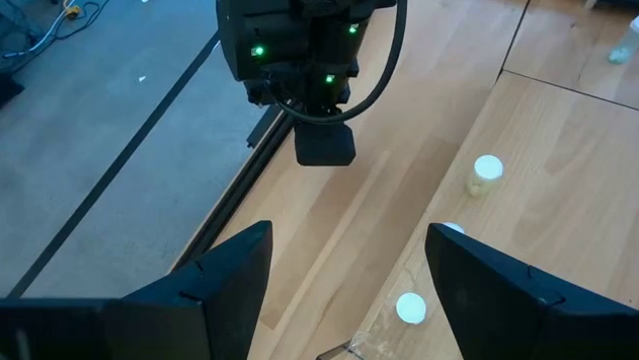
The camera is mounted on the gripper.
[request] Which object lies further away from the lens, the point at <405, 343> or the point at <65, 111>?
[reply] the point at <65, 111>
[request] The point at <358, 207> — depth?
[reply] approx. 45.5 centimetres
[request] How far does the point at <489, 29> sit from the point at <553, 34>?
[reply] approx. 8.9 centimetres
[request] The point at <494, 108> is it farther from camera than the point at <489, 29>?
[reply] no
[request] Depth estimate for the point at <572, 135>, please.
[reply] approx. 38.3 centimetres
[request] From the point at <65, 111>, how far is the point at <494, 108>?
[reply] approx. 230.9 centimetres
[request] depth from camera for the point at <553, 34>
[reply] approx. 48.9 centimetres
